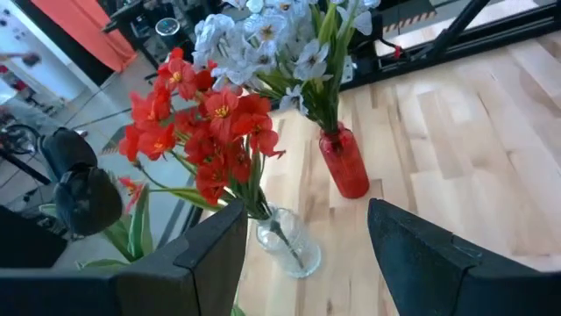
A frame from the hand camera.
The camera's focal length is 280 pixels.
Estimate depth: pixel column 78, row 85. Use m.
approximately 5.24 m
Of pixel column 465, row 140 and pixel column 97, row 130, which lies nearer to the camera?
pixel column 465, row 140
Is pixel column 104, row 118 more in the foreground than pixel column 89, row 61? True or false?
true
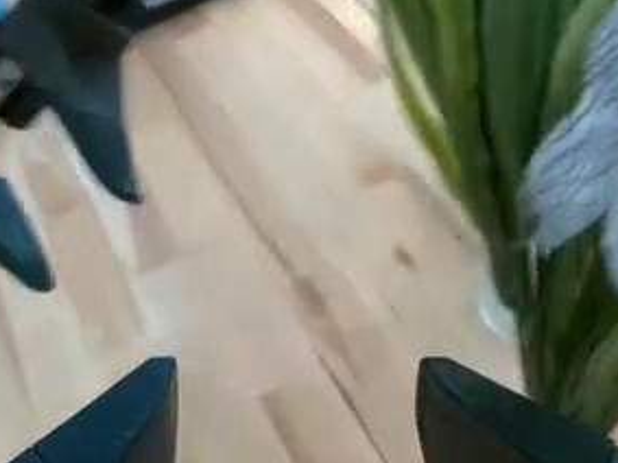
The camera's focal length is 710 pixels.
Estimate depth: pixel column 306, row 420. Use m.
approximately 0.41 m
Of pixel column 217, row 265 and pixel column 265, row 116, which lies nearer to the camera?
pixel column 217, row 265
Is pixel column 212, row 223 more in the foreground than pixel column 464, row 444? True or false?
false
